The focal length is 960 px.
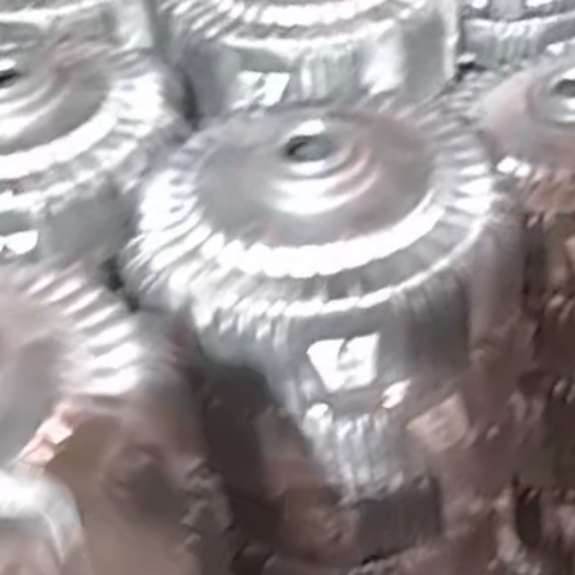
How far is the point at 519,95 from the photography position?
0.593m

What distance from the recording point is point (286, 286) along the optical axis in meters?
0.420

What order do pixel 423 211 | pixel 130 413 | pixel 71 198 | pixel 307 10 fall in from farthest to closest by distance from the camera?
pixel 307 10 → pixel 71 198 → pixel 423 211 → pixel 130 413

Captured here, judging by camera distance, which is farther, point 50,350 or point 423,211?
point 423,211

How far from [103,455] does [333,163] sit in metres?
0.176

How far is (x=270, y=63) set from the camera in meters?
0.577

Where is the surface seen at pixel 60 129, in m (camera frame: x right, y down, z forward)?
(-0.125, -0.088, 0.533)

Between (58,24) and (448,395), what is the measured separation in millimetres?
369

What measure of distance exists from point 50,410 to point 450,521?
0.251m

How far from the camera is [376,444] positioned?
46.8 centimetres

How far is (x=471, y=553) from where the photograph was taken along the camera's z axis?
0.557 meters

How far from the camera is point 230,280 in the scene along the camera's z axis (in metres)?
0.428

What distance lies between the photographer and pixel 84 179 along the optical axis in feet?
1.675

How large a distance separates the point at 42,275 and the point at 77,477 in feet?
0.383

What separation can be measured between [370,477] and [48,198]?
0.219 meters

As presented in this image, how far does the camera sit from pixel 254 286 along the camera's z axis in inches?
16.65

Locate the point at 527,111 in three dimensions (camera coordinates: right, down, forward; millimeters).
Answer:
(148, -108, 582)

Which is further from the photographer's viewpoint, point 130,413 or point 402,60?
point 402,60

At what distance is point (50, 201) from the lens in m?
0.502

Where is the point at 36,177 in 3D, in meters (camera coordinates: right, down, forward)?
(-0.133, -0.058, 0.511)

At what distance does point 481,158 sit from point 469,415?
0.131 meters

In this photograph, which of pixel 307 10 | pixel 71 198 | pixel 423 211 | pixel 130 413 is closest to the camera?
pixel 130 413
